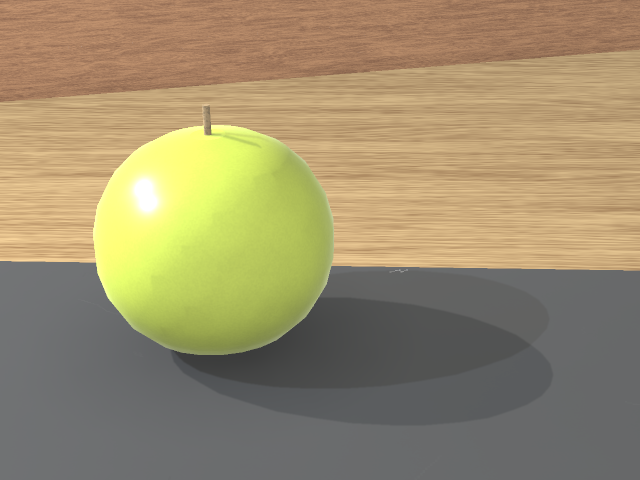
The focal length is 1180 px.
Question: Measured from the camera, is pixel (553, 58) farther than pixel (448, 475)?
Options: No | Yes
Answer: Yes

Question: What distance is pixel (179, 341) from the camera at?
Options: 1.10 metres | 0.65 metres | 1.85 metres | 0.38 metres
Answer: 0.38 metres

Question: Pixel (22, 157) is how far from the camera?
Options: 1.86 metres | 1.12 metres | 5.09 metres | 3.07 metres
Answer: 3.07 metres

